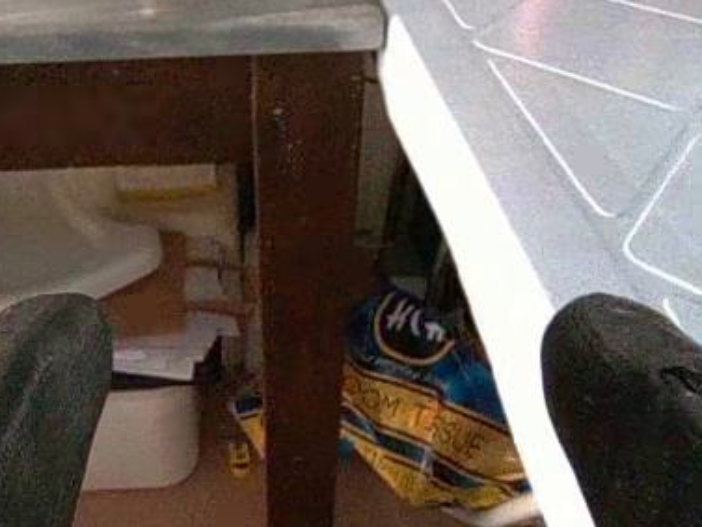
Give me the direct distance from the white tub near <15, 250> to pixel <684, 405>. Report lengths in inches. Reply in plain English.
~35.9 inches
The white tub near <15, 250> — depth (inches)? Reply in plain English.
Its depth is about 34.6 inches.
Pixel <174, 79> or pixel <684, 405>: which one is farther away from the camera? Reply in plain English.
Pixel <174, 79>, it's more distant.
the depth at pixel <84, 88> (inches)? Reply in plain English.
Somewhere near 15.2 inches.
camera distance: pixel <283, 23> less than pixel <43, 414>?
No
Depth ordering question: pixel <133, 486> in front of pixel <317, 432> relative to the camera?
No
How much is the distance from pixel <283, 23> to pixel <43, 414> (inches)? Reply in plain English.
About 12.8 inches.
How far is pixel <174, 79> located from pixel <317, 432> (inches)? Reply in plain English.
~12.8 inches
